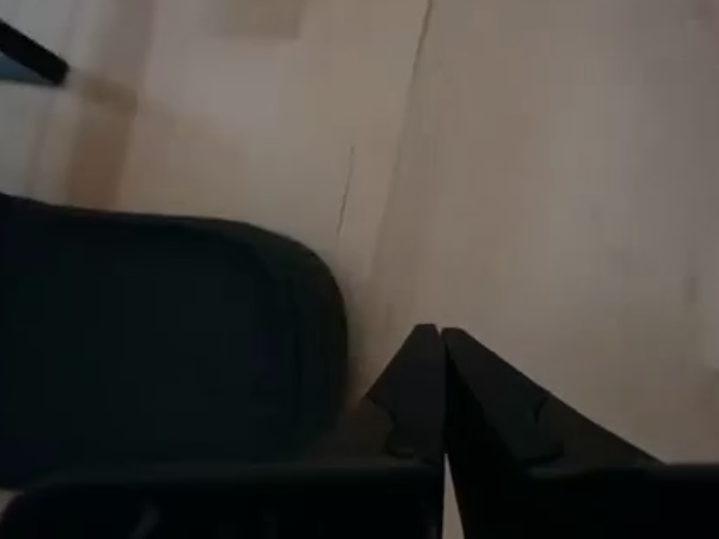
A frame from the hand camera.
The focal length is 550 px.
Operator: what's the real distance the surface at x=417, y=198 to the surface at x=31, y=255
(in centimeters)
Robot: Close to 12.5 centimeters.
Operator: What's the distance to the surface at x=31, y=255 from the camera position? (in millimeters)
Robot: I'd estimate 182 millimeters.
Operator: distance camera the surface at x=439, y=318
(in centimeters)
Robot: I'd say 16.3 centimeters.
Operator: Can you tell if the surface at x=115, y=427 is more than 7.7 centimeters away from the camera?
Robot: yes
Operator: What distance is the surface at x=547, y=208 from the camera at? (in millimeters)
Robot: About 155 millimeters from the camera.
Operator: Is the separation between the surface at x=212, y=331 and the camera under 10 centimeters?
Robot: no
